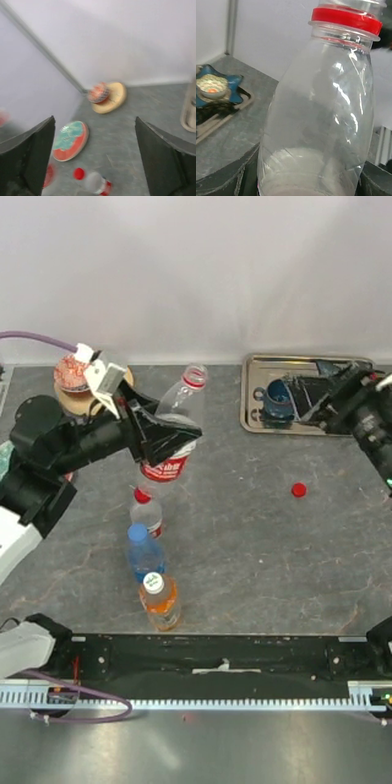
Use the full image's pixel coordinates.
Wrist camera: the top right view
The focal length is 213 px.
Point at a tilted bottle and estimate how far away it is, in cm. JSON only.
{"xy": [317, 124], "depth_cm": 8.6}
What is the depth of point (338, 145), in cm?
8.7
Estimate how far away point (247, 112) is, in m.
0.69
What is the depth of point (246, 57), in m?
0.93
